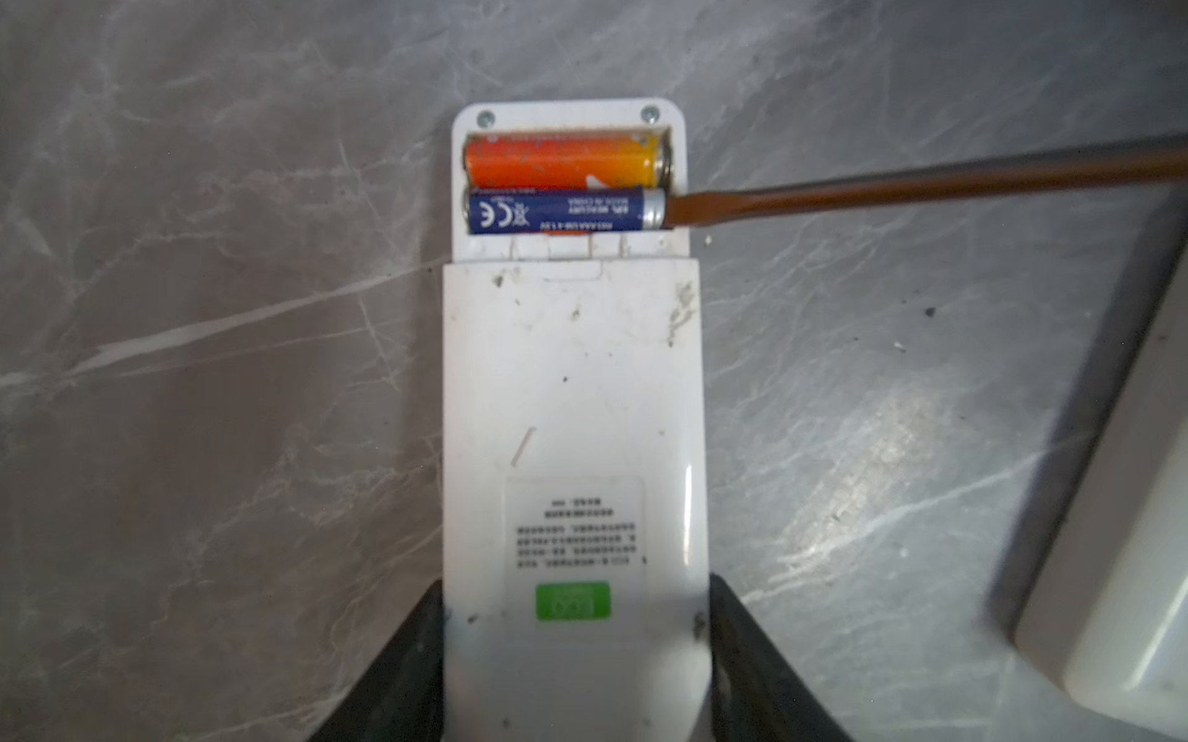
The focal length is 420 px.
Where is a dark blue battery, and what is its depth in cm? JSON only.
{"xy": [517, 209], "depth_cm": 9.0}
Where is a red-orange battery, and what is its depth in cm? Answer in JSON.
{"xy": [591, 158], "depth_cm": 9.1}
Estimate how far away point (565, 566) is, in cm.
8.3
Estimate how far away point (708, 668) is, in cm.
8.2
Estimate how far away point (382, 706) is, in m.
0.060
